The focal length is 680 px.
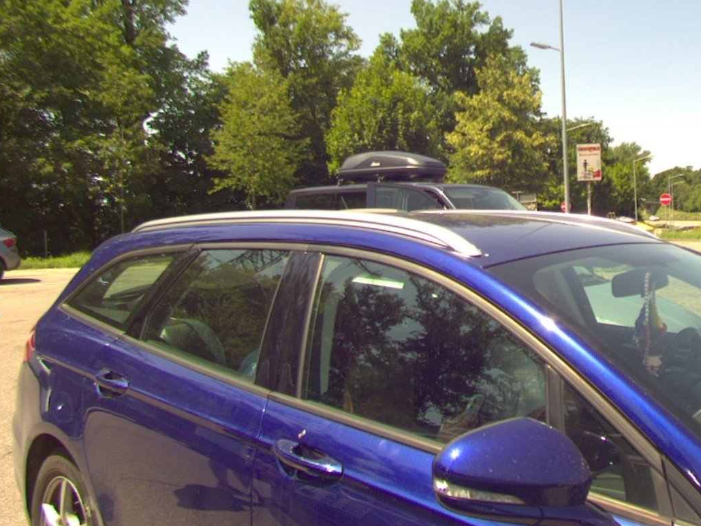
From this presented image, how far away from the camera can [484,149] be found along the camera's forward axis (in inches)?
945

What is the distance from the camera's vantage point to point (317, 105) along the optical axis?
4624 cm

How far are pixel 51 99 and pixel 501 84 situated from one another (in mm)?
16899

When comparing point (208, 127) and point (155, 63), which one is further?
point (208, 127)

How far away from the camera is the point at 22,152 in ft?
87.7

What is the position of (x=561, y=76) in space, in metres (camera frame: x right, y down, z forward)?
(8.38, -7.19, 25.72)

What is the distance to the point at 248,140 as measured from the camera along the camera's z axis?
1296 inches

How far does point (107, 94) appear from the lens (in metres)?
29.9

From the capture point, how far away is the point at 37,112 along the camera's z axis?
28442 millimetres

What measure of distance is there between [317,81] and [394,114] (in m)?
12.9

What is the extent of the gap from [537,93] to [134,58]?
22226 millimetres

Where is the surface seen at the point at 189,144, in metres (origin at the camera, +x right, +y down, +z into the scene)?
(-8.68, -6.42, 39.22)

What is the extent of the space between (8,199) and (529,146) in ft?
68.1

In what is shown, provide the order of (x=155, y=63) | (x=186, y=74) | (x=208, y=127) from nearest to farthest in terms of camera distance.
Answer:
(x=155, y=63)
(x=208, y=127)
(x=186, y=74)

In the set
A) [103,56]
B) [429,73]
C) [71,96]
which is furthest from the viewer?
[429,73]

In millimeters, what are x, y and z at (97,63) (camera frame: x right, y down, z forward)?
(-10848, -8591, 31419)

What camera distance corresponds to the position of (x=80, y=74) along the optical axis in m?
29.3

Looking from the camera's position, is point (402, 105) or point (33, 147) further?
point (402, 105)

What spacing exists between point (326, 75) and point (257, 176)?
64.4ft

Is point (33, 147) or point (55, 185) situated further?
point (55, 185)

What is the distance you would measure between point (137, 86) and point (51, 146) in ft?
18.7

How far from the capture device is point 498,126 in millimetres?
24549

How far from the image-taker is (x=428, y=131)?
35116 mm
